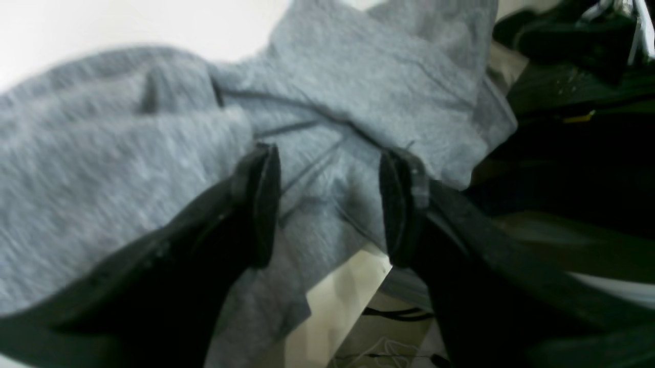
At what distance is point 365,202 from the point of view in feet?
0.62

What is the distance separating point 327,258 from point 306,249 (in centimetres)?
1.6

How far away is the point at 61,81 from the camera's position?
115 mm

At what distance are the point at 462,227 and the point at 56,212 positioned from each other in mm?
151

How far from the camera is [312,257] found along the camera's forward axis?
178mm

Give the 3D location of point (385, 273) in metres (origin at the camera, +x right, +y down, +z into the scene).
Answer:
(0.042, 0.069, 0.221)

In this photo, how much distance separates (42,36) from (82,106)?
3.3cm

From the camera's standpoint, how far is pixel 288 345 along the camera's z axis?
0.572 feet

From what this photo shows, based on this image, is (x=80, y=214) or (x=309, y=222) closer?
(x=80, y=214)

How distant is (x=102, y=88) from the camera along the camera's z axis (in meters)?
0.12

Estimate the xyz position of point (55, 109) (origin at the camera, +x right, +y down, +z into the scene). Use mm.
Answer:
(-114, -32, 112)

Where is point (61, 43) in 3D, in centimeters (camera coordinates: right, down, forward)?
(-11.7, -6.2, 11.7)

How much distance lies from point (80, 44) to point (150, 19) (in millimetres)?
33

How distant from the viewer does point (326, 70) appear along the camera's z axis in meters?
0.17

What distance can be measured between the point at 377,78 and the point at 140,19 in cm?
13.3

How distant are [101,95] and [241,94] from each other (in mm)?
61

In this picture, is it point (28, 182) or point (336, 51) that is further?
point (336, 51)

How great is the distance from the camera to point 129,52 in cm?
12.9

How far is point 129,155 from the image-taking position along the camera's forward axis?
122mm

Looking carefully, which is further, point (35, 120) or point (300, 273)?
point (300, 273)

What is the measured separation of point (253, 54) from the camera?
0.535 feet
